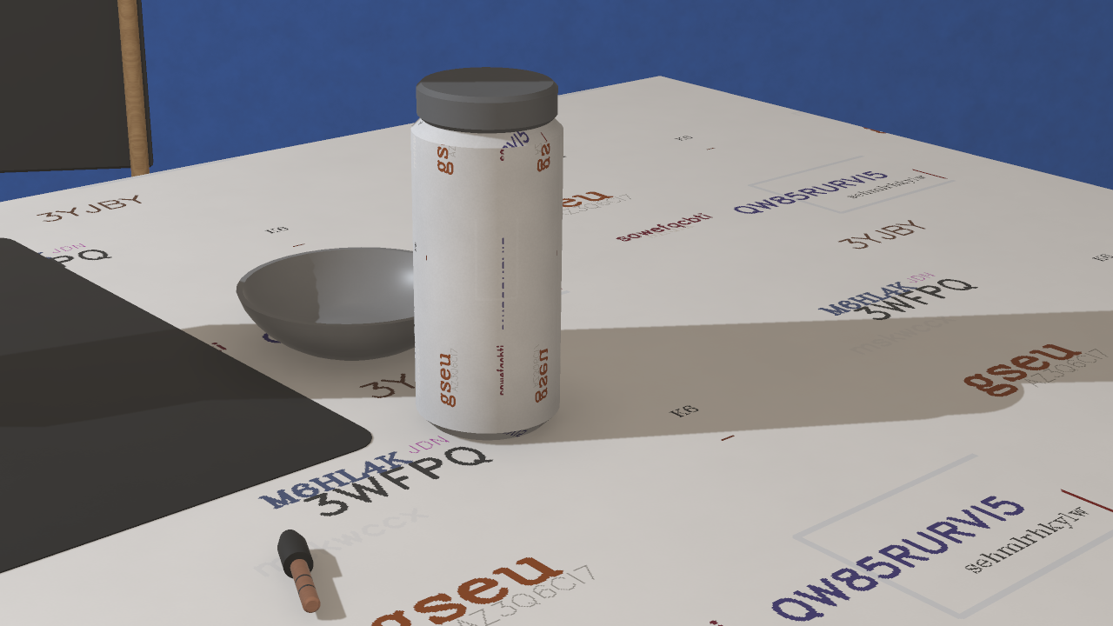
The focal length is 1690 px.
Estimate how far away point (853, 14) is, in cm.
392.6
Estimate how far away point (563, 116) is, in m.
1.272
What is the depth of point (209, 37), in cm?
367.5
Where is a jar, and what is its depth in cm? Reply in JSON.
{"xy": [487, 250], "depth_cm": 69.6}
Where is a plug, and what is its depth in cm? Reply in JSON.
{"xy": [299, 568], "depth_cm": 60.9}
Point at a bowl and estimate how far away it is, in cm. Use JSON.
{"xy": [336, 300], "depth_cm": 87.0}
